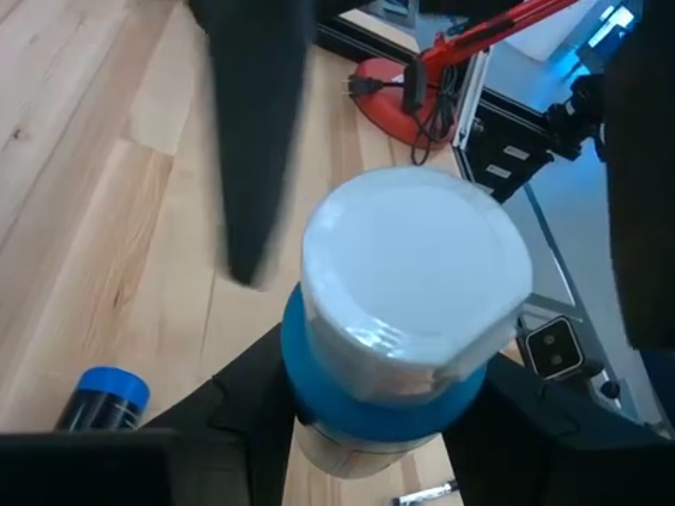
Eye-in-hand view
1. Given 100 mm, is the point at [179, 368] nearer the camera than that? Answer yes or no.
No
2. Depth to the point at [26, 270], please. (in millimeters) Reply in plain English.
The point at [26, 270] has a depth from the camera of 254 mm.
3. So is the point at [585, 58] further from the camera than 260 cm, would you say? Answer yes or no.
Yes
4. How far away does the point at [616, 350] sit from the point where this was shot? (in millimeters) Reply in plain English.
From the lens, the point at [616, 350] is about 2019 mm away.
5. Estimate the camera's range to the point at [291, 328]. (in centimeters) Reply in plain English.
The point at [291, 328] lies at roughly 7.8 cm from the camera.
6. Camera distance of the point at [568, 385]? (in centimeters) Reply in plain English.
The range from the camera to the point at [568, 385] is 36.4 cm.
